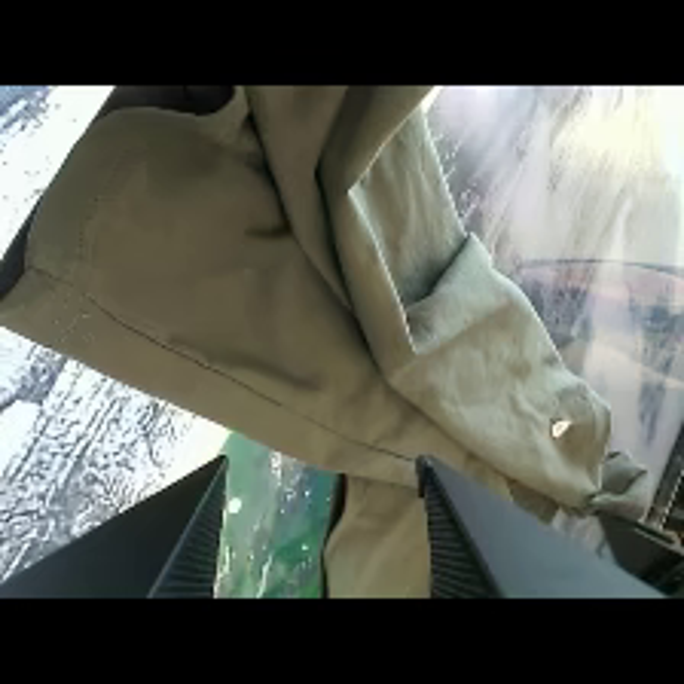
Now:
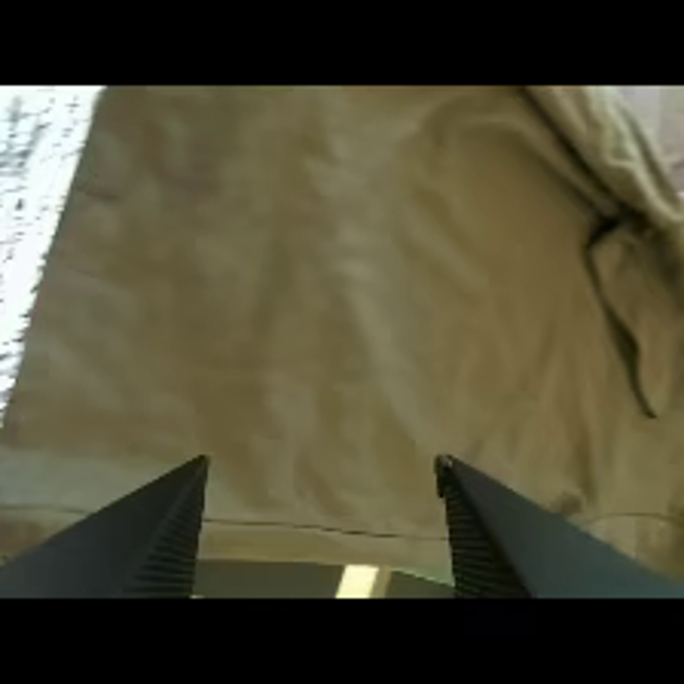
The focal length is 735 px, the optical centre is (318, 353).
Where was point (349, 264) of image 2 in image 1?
[256, 382]
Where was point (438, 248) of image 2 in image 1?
[351, 378]
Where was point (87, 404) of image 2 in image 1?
out of view
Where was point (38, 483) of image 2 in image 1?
out of view
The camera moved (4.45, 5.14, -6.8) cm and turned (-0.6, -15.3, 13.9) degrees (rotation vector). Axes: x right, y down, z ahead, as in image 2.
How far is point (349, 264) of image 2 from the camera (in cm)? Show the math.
Match in image 1: (256, 382)
Lens distortion: small
Without the rotation = (256, 382) rotated by (0.6, 15.3, -13.9) degrees = (460, 365)
Shift in x = 460 - 349 = 111 px
Pixels from centre = 460 - 318 = 142 px
Depth = (focal length × move right - pixels from centre × move ahead) / shift = (735 × 4.45 - 142 × (-6.8)) / 111 = (3270.75 - (-965.6)) / 111 = 4236.35 / 111 = 38.2 cm
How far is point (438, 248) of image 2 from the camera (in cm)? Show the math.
Match in image 1: (351, 378)
Lens distortion: small
Without the rotation = (351, 378) rotated by (0.6, 15.3, -13.9) degrees = (557, 338)
Shift in x = 557 - 438 = 119 px
Pixels from centre = 557 - 318 = 239 px
Depth = (focal length × move right - pixels from centre × move ahead) / shift = (735 × 4.45 - 239 × (-6.8)) / 119 = (3270.75 - (-1625.2)) / 119 = 4895.95 / 119 = 41.1 cm
